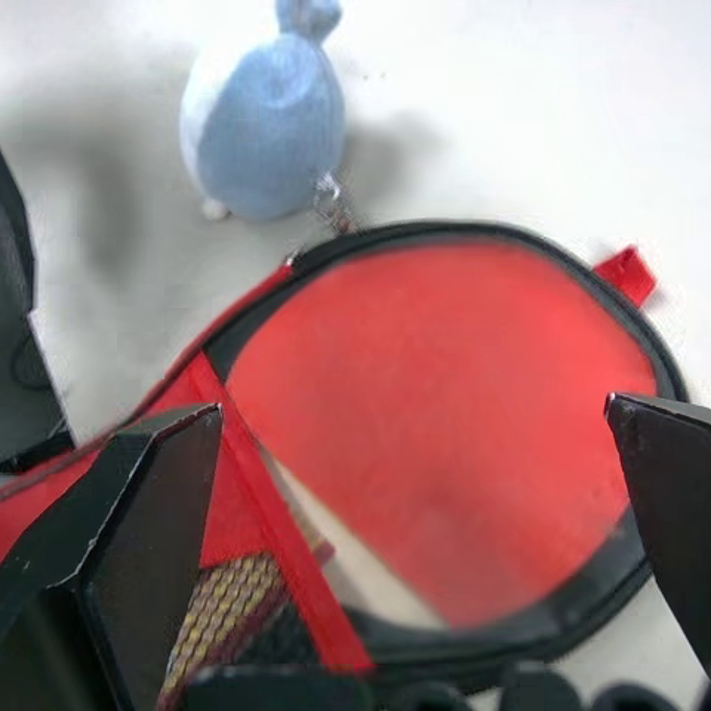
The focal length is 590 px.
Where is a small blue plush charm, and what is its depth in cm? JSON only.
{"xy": [262, 119], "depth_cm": 23.3}
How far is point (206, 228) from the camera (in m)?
0.278
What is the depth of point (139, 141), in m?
0.312
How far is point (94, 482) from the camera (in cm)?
7.0
